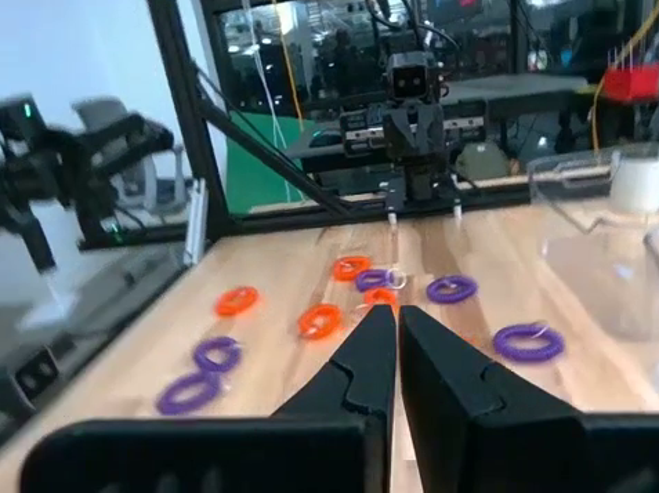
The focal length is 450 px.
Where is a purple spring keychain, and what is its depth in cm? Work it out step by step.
Location: (533, 332)
Endpoints: (493, 342), (562, 342)
Span in the image = 562 - 493 = 69 px
Real span ≈ 5.7 cm
Depth = focal length × real span / span in the image = 450 × 5.7 / 69 = 37.2 cm
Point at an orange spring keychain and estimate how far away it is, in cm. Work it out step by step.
Location: (348, 265)
Endpoints: (333, 268), (368, 268)
Span in the image = 368 - 333 = 35 px
Real span ≈ 4.7 cm
Depth = focal length × real span / span in the image = 450 × 4.7 / 35 = 60.4 cm
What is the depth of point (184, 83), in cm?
68.6
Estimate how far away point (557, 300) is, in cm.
45.5
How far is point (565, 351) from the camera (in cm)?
37.8
